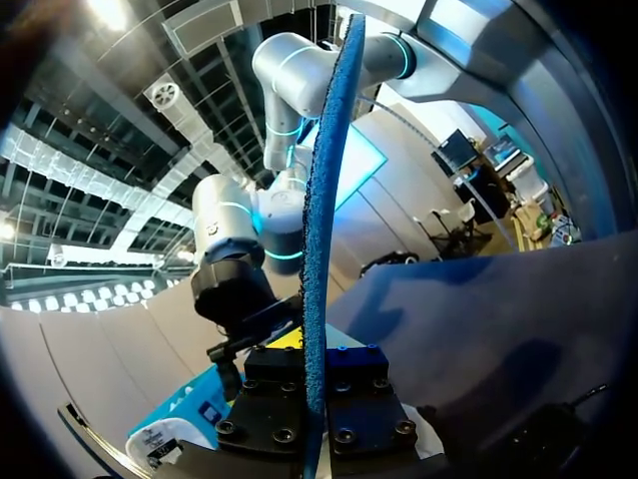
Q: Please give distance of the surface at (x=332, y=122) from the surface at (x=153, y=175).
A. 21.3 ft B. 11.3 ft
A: A.
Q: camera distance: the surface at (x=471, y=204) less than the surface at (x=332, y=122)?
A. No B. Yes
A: A.
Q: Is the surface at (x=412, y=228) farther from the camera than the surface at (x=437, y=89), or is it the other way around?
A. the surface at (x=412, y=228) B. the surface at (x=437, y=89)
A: A.
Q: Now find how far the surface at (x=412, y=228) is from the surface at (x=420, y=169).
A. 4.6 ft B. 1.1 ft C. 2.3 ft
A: C.
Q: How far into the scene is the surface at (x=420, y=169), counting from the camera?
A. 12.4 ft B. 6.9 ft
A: B.
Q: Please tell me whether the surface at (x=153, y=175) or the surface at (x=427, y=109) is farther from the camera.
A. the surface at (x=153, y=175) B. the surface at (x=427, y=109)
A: A.
